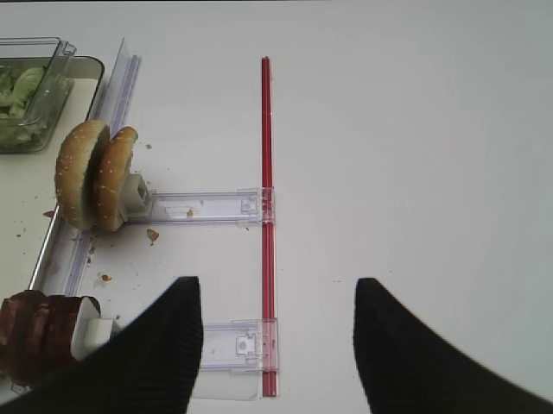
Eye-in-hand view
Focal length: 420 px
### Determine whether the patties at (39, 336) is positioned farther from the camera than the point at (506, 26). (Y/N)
N

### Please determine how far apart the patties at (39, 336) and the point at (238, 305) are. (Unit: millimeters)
I'd say 142 millimeters.

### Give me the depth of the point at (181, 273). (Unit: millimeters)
Roughly 365 millimeters from the viewpoint.

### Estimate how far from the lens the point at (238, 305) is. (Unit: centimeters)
Maybe 34.8 centimeters.

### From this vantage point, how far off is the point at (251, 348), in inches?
About 12.9 inches from the camera.

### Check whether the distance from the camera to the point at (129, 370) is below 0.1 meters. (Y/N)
Y

